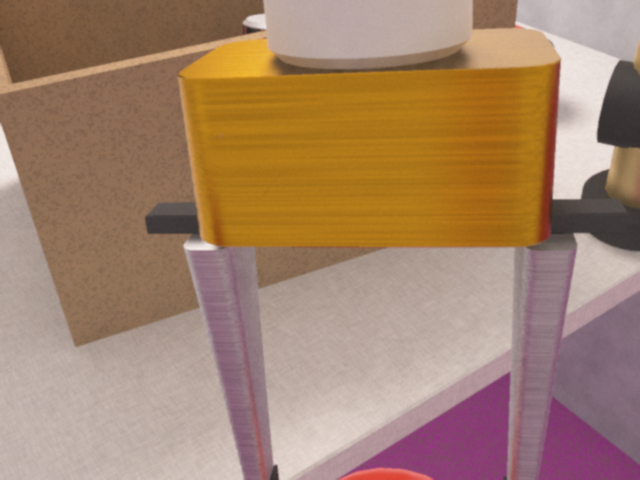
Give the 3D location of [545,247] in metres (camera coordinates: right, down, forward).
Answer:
(0.058, 0.002, 0.197)

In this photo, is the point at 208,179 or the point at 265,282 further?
the point at 265,282

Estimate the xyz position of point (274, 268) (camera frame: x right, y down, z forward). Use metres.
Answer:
(-0.039, 0.024, 0.651)

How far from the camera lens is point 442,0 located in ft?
0.565

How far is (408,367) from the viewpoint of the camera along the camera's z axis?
1.879 ft

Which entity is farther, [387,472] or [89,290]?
[89,290]

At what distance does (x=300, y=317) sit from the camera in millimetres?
624

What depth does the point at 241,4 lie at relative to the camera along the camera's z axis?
81.7 centimetres

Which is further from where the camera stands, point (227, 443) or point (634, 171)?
point (634, 171)

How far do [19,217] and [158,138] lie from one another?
0.970 feet

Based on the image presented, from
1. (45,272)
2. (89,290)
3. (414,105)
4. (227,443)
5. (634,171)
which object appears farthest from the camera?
(45,272)

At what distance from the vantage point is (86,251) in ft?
1.856

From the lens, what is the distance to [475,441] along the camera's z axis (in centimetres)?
131.4

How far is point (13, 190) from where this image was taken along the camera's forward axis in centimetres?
80.7

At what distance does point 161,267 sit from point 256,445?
1.226 feet

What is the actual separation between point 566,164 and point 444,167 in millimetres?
660

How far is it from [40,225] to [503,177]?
43.5cm

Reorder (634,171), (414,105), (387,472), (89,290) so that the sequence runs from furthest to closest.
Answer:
(634,171) → (89,290) → (387,472) → (414,105)

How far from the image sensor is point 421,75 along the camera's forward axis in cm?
17.0

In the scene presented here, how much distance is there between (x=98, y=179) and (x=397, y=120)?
0.404m

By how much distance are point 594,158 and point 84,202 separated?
20.82 inches

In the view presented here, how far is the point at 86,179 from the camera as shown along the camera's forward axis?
53.5 centimetres

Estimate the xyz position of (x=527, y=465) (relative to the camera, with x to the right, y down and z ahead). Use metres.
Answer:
(0.064, 0.069, 0.233)
